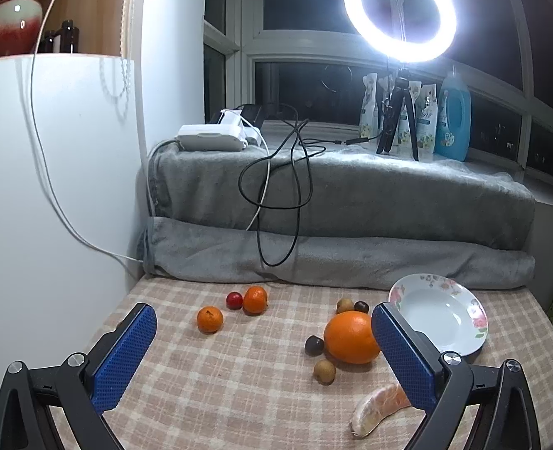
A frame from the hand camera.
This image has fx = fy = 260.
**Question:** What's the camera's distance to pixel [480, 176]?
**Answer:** 36.8 centimeters

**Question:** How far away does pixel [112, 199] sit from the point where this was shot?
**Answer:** 35.8 centimeters

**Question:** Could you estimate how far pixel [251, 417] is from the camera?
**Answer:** 20.4 centimeters

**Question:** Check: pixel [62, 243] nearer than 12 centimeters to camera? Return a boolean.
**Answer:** false

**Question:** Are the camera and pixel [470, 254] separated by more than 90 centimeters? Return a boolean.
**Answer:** false

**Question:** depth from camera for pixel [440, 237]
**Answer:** 40.8 centimeters

